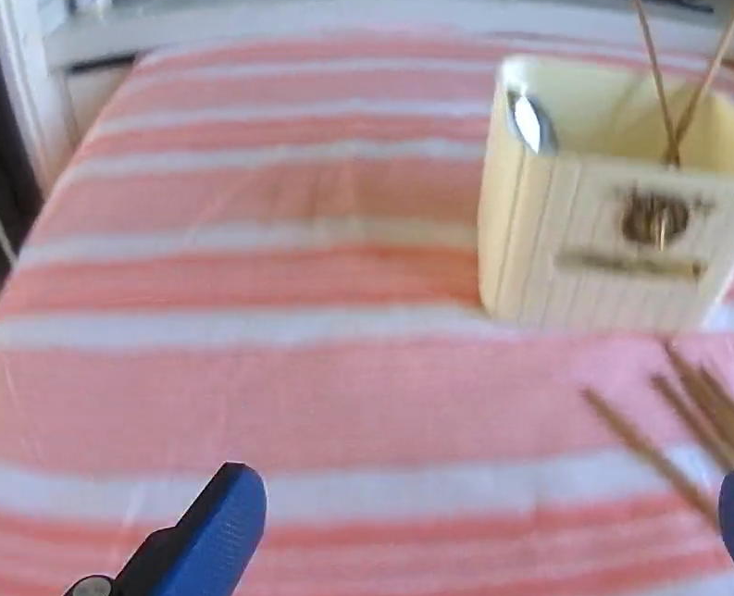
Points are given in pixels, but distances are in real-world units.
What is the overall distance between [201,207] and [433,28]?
417mm

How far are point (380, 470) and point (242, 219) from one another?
0.726ft

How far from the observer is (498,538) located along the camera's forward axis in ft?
0.825

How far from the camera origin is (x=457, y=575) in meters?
0.240

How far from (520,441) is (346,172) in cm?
26.2

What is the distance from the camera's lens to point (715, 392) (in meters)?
0.296

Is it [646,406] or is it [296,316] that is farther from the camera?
[296,316]

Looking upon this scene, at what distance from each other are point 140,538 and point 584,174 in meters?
0.286

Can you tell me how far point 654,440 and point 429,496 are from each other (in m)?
0.130

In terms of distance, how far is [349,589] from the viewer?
0.238 m

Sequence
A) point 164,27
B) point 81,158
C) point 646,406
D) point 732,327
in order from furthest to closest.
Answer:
point 164,27 > point 81,158 > point 732,327 > point 646,406

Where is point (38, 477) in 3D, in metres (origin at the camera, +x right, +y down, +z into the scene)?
(-0.193, 0.097, 0.277)

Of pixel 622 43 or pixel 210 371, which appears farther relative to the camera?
pixel 622 43

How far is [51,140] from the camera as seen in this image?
703 mm

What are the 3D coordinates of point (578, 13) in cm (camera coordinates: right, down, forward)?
(26.2, -38.1, 65.1)

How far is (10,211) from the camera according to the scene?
2.450 feet

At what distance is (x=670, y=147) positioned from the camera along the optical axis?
34.2cm

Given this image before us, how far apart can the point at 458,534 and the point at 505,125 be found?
20.8cm

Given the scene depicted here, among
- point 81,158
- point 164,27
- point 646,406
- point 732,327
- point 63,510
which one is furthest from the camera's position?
point 164,27

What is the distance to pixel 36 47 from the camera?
2.043 feet

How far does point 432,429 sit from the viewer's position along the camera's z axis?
29.5 centimetres

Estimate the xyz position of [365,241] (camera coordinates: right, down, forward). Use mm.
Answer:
(-2, -39, 396)

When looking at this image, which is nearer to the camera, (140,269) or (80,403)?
(80,403)
